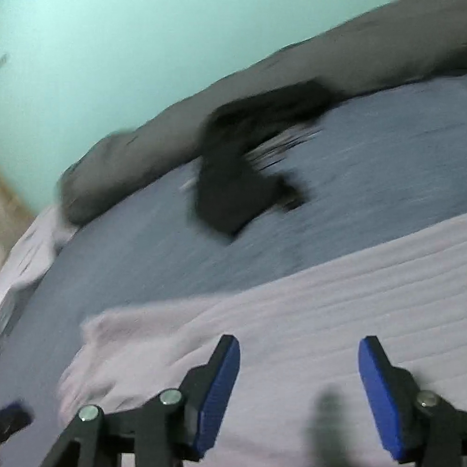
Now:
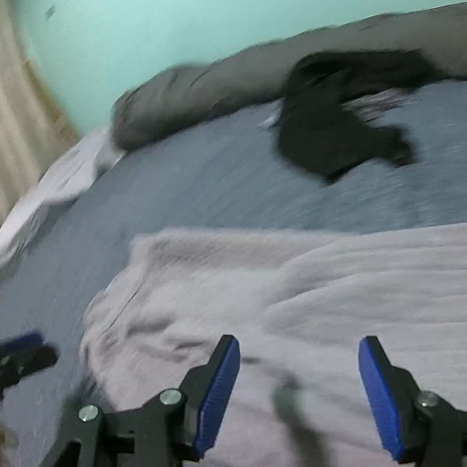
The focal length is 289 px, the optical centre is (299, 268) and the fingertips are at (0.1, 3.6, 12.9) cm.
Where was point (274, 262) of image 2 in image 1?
[182, 326]
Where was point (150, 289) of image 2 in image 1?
[99, 363]
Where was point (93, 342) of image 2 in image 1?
[67, 409]
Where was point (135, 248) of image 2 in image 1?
[86, 329]
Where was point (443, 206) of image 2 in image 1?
[324, 242]
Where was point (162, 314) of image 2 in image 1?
[107, 381]
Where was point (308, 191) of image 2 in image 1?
[215, 252]
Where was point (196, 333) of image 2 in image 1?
[130, 392]
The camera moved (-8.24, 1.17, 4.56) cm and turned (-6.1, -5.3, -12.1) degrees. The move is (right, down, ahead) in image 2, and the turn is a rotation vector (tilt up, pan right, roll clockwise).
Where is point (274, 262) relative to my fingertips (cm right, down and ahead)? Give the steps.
Match in image 1: (182, 326)
Lens distortion: too large to triangulate
Estimated depth ~ 23.8 cm
Right of the camera = (x - centre x) * depth / focal length = (274 - 299) * 23.8 / 289 = -2.1 cm
Down from the camera = (y - centre y) * depth / focal length = (262 - 268) * 23.8 / 289 = -0.5 cm
From the fingertips = (right, down, depth) - fingertips = (-2.1, -0.5, 23.8) - (0.1, 3.6, 12.9) = (-2.2, -4.1, 10.9) cm
Between the fingers? no
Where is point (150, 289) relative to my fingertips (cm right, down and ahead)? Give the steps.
Match in image 1: (99, 363)
Lens distortion: too large to triangulate
Estimated depth ~ 25.4 cm
Right of the camera ~ -14.5 cm
Down from the camera ~ 2.1 cm
From the fingertips = (right, down, depth) - fingertips = (-14.5, 2.1, 25.4) - (0.1, 3.6, 12.9) = (-14.6, -1.5, 12.5) cm
Between the fingers? no
